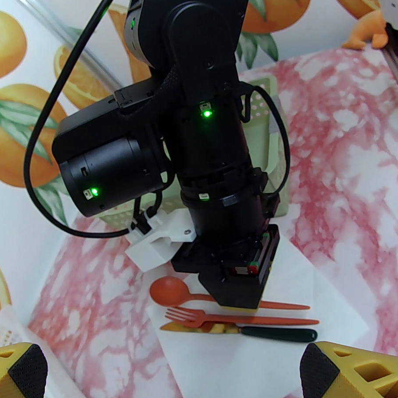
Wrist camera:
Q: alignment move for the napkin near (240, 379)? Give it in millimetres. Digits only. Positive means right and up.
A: (79, -181)
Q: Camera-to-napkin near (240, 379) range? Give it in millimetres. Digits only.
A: 261
